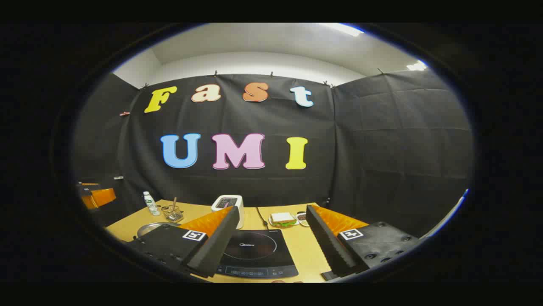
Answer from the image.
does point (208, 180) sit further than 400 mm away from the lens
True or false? true
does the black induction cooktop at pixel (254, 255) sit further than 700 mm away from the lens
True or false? false
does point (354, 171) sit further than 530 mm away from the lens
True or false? true
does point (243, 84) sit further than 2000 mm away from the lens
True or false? false
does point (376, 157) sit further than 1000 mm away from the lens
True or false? false
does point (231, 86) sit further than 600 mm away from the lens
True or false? true
